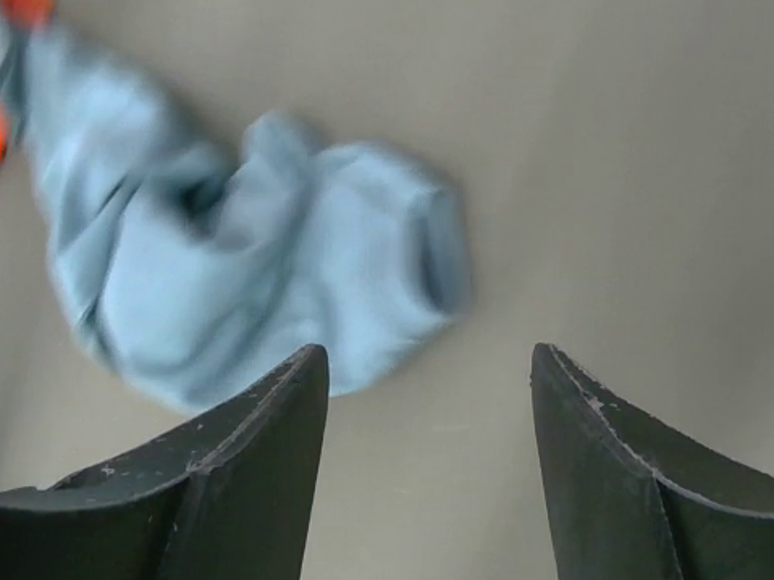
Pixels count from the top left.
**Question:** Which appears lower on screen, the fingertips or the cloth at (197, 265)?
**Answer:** In the shot, the fingertips appear lower than the cloth at (197, 265).

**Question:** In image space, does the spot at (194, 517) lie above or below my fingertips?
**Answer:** The spot at (194, 517) appears below the fingertips in the photo.

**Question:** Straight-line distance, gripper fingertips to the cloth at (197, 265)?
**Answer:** About 227 millimeters from the cloth at (197, 265).

